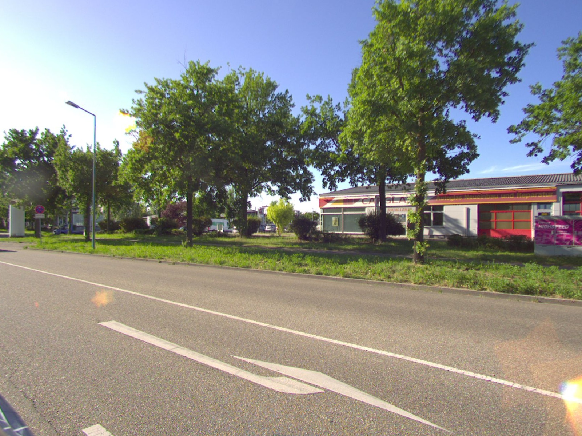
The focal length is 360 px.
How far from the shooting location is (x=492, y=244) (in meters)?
18.5

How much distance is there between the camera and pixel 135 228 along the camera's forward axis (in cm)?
4243

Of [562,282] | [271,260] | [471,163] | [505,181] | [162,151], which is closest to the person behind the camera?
[562,282]

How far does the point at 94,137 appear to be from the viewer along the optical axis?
22.0 m

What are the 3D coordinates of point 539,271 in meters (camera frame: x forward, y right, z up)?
(9.83, 6.57, -1.37)

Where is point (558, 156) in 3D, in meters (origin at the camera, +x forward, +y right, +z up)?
(15.20, 10.92, 2.46)

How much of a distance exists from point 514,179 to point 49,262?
33.9m

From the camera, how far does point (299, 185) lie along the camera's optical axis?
26339 millimetres

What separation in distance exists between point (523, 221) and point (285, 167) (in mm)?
17910

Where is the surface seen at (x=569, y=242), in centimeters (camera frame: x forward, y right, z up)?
(1511, 1130, -95)

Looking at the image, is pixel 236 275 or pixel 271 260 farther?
pixel 271 260

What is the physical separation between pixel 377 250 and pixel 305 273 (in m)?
8.37

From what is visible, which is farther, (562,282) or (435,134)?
(435,134)

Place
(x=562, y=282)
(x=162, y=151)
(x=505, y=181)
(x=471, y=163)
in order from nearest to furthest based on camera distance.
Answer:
(x=562, y=282), (x=162, y=151), (x=471, y=163), (x=505, y=181)

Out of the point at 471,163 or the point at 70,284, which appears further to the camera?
the point at 471,163

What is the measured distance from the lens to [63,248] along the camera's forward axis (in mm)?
24208

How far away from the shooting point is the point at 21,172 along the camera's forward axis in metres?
31.4

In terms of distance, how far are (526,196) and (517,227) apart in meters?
2.34

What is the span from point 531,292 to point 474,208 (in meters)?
22.2

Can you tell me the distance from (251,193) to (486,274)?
499 inches

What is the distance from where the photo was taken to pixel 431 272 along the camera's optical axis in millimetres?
10623

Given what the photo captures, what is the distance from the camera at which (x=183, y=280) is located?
1080 cm

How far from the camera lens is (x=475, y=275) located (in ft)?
31.0
